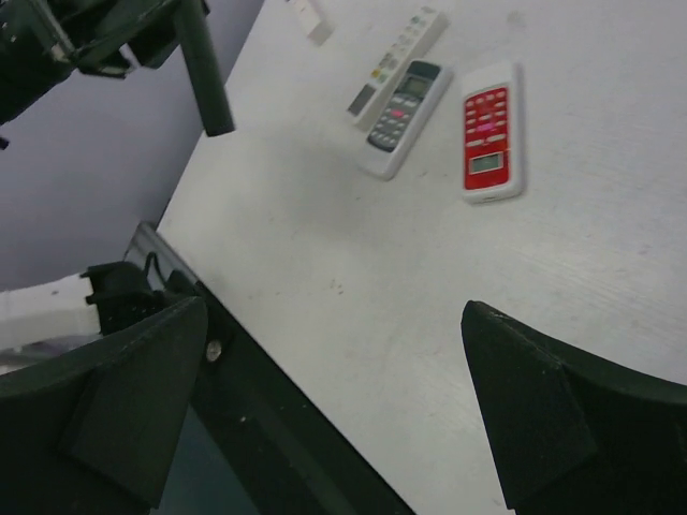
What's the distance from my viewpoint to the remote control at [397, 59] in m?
~0.465 meters.
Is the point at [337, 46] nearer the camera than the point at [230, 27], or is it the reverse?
The point at [337, 46].
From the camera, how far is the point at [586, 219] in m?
~0.324 meters.
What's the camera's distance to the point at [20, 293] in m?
~0.475 meters.
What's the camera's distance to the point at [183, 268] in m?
~0.670 meters.
